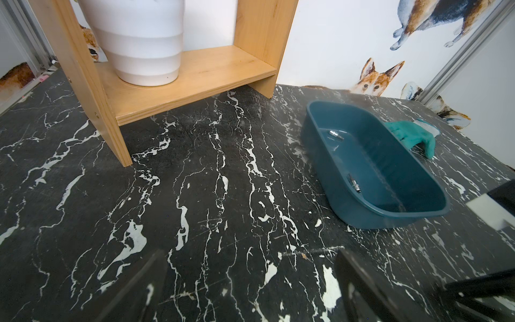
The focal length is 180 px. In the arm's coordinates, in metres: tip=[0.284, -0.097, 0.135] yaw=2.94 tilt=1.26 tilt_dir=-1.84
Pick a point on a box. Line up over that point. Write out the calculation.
Box: at (348, 201)
Spot straight below the gripper: (227, 302)
Offset right in the picture ≈ 0.147 m
Offset up in the picture ≈ 0.098 m
Picture right, in the arm's axes = (cos(yaw), sin(yaw)) = (cos(2.94), sin(2.94)) = (-0.980, 0.200)
Picture up, in the arm's axes = (-sin(yaw), cos(yaw)) = (-0.200, -0.980)
Move = offset right · picture right + offset up · picture up = 0.147 · (-0.980, 0.200) + 0.098 · (-0.200, -0.980) = (-0.164, -0.067) m
New position = tip + move = (0.284, -0.097) + (-0.164, -0.067) = (0.120, -0.164) m
Length of the move = √((-0.164)² + (-0.067)²) = 0.177 m
Lined up to begin with (within 0.02 m)? 0.177 ≥ 0.02, so no
